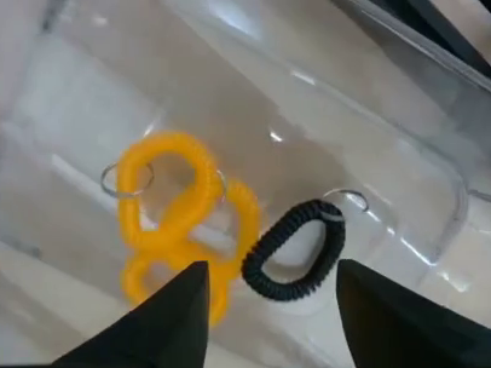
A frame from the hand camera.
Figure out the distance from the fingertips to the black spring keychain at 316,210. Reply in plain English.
Approximately 10.3 centimeters.
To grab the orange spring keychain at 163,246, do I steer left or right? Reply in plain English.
My answer: left.
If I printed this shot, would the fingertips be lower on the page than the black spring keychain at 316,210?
Yes.
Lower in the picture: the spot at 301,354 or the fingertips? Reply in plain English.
The spot at 301,354 is lower in the picture.
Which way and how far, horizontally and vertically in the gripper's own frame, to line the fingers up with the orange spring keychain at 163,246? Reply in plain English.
You'd move 5.2 centimeters left and 3.2 centimeters down.
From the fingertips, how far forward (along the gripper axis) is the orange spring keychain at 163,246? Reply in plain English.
Approximately 9.1 centimeters.
